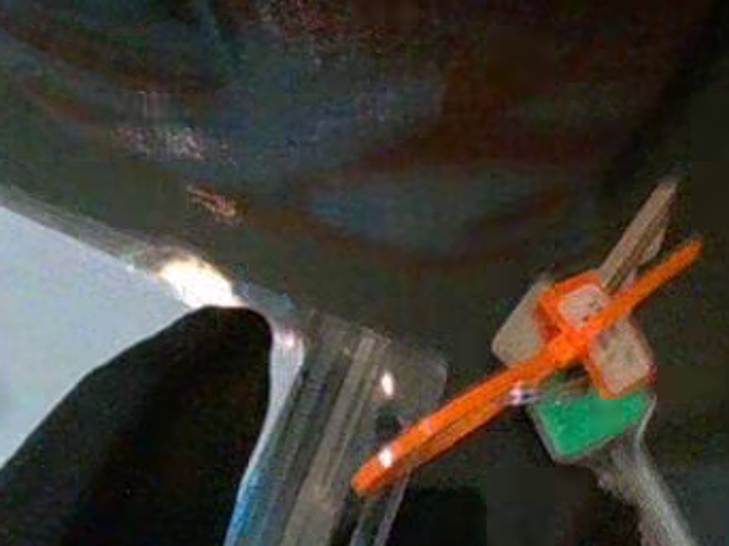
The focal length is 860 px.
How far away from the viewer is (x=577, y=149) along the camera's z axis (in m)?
0.179

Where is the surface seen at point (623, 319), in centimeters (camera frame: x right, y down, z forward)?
(5.1, 0.9, 16.4)

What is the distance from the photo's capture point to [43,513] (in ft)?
0.216

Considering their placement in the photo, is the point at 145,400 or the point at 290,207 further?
the point at 290,207

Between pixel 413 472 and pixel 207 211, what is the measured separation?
65mm

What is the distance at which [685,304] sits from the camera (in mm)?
168

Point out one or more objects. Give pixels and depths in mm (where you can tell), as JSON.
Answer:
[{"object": "keys", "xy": [598, 394], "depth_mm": 160}, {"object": "badge", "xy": [64, 370]}]

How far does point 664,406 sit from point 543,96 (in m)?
0.070

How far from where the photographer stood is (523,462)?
0.160 m

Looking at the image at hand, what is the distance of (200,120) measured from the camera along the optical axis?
18.2cm

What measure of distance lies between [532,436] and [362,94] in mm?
79

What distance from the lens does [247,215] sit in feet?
0.575

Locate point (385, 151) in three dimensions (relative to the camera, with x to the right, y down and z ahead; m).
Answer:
(0.005, -0.025, 0.179)

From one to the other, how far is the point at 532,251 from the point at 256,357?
3.45 inches

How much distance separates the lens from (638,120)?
18.0 centimetres

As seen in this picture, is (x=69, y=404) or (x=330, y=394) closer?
(x=69, y=404)

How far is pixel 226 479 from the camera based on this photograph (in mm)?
91
